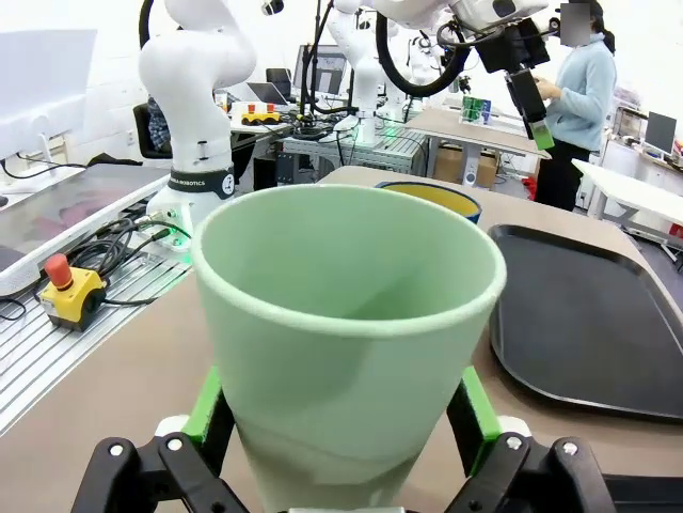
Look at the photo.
Which is more close to camera, the spot at pixel (x=98, y=421) or the mint-green tumbler @ (x=347, y=278)?
(A) the mint-green tumbler @ (x=347, y=278)
(B) the spot at pixel (x=98, y=421)
Answer: A
So how far is the mint-green tumbler @ (x=347, y=278) from the spot at pixel (x=594, y=255)?
(A) 11.9 in
(B) 20.6 in
(C) 35.8 in
Answer: B
From the camera, how far is the spot at pixel (x=330, y=107)?
(A) 88.6 in
(B) 137.1 in
Answer: A
For the spot at pixel (x=42, y=60) and the spot at pixel (x=594, y=255), how much farther from the camera is the first?
(A) 6.0 in
(B) 9.5 in
(C) 15.0 in
Answer: B
Work out how far the spot at pixel (x=641, y=125) is from the camera's viewpoint.
(A) 533.8 in
(B) 67.3 in
(C) 267.7 in
(D) 134.2 in
Answer: D
What's the as-the-crow-flies distance from the spot at pixel (x=98, y=421) to the spot at pixel (x=42, y=60)?
(A) 43.8 in
(B) 20.7 in
Answer: A
Tell which is farther away: the spot at pixel (x=652, y=363) or the spot at pixel (x=29, y=413).
(A) the spot at pixel (x=652, y=363)
(B) the spot at pixel (x=29, y=413)
Answer: A
what is distance between the spot at pixel (x=641, y=125) and the spot at pixel (x=330, y=107)
(A) 79.4 in
(B) 153.9 in
Answer: B
